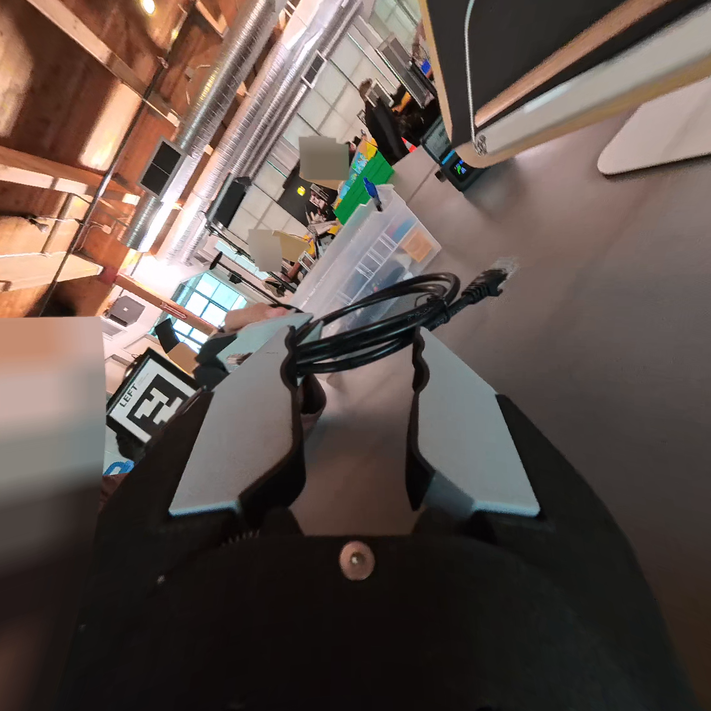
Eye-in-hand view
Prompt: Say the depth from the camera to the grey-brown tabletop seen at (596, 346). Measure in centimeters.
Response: 16.0cm.

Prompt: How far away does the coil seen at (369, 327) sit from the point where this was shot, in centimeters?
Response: 14.7cm.

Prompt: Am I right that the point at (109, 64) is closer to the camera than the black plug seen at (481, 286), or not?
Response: No.

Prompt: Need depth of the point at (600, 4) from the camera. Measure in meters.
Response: 0.124m.

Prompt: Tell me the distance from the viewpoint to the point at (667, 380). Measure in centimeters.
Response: 12.7cm.

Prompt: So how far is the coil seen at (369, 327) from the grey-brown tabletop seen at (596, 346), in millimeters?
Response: 123mm.

